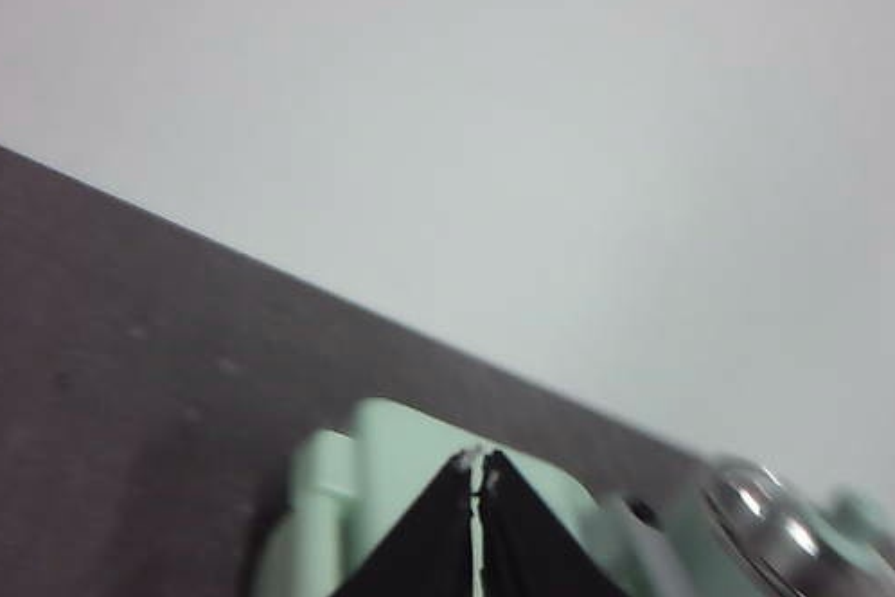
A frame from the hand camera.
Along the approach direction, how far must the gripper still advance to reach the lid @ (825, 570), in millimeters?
about 259 millimeters
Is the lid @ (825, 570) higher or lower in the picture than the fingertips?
lower
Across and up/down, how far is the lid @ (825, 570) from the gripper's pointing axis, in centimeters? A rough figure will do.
right 19 centimeters and down 23 centimeters
